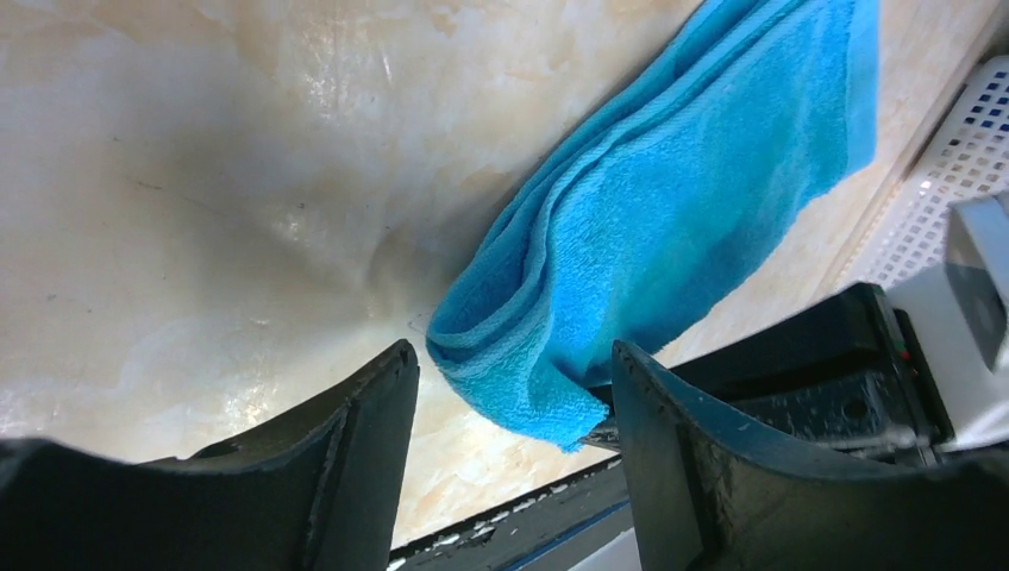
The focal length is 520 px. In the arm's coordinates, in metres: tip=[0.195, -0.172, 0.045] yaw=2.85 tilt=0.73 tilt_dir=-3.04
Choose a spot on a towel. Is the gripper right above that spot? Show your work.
Towel: at (653, 211)
Going straight down, the gripper lands at: (507, 347)
Gap right in the picture ≈ 0.089 m
Gap up in the picture ≈ 0.009 m
Picture right, in the arm's axes = (cos(yaw), sin(yaw)) = (cos(2.85), sin(2.85)) = (-0.958, 0.287)
Picture up, in the arm's axes = (-sin(yaw), cos(yaw)) = (-0.287, -0.958)
Move = gap right × picture right + gap up × picture up = 0.089 × (-0.958, 0.287) + 0.009 × (-0.287, -0.958) = (-0.088, 0.017) m
Target = tip + move = (0.195, -0.172) + (-0.088, 0.017) = (0.107, -0.155) m
Distance to move = √((-0.088)² + 0.017²) = 0.090 m
Lined up (within 0.02 m)? 0.090 ≥ 0.02, so no
